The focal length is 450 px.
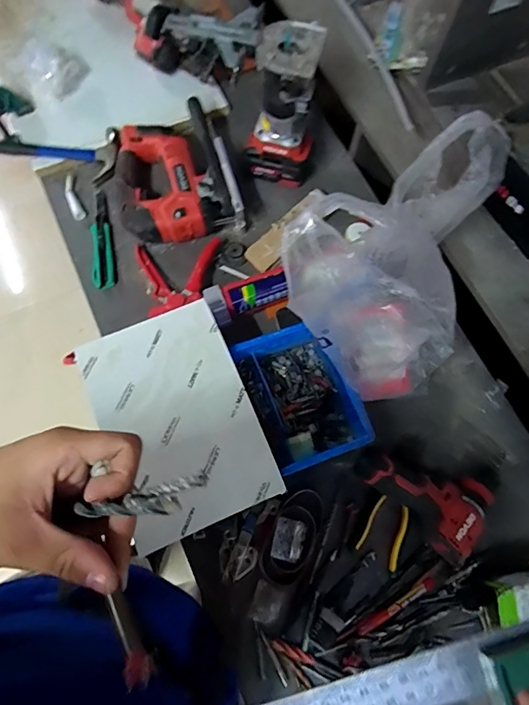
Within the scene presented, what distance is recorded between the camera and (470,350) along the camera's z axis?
762 millimetres

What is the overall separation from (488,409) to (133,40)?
93.8 cm

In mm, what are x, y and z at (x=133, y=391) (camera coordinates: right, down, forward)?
(-181, 54, 619)

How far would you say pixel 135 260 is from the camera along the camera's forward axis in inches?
30.99

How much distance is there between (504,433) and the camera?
0.718m

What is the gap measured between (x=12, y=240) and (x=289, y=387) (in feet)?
5.124

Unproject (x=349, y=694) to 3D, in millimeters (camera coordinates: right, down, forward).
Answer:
(41, 167, 218)

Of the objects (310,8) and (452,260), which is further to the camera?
(310,8)

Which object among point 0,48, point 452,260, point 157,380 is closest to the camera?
point 157,380

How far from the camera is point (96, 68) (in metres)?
0.883

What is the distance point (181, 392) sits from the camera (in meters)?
0.623

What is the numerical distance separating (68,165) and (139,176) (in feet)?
0.483

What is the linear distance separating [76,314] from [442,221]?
4.178ft

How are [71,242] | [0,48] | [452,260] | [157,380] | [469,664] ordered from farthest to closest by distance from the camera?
[0,48], [71,242], [452,260], [157,380], [469,664]

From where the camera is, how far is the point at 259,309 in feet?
2.487

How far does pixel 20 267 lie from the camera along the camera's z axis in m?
1.810

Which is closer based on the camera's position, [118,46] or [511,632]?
[511,632]

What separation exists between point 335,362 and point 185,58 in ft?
2.278

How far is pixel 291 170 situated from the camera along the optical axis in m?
0.825

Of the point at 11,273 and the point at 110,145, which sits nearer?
the point at 110,145

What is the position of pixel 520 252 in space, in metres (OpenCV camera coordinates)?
(0.404, -0.158, 0.707)

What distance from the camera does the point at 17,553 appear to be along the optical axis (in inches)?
9.38

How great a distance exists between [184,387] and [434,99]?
26.32 inches
